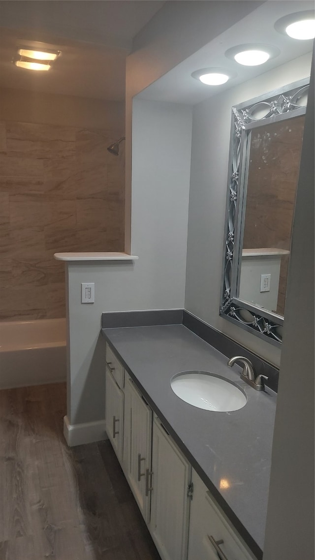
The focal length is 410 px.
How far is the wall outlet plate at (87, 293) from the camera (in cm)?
245.9
